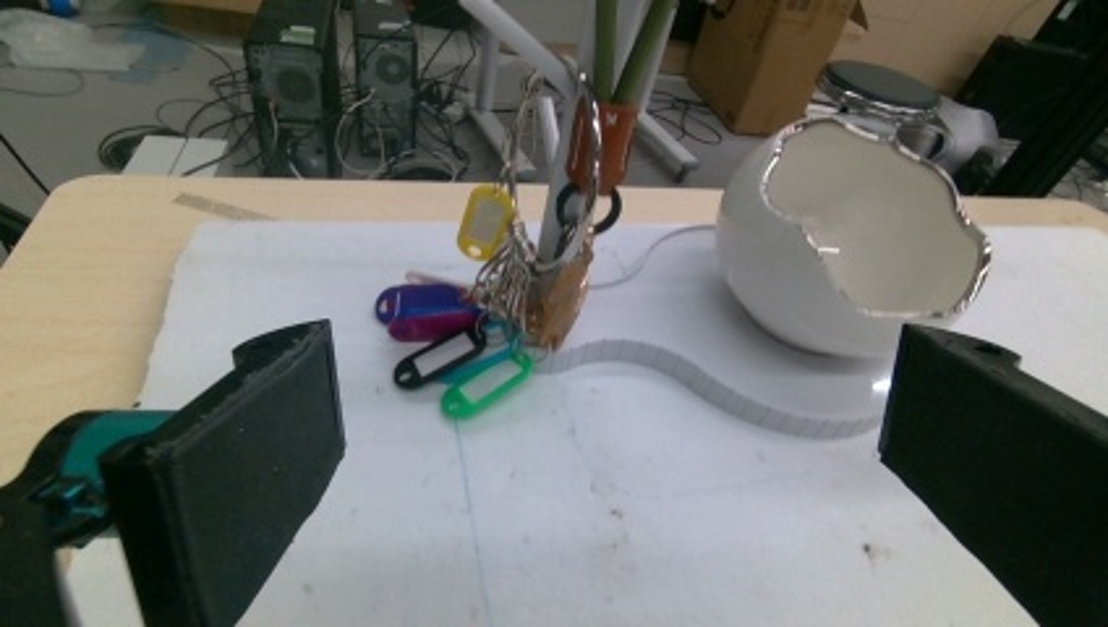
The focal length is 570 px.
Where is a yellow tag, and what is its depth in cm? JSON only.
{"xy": [484, 220], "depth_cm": 27.3}
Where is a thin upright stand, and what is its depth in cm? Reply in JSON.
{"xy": [552, 233], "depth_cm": 24.9}
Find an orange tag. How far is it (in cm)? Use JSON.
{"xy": [618, 139], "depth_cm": 21.2}
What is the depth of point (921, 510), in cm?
26.7
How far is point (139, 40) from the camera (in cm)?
193.2
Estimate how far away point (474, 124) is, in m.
1.853
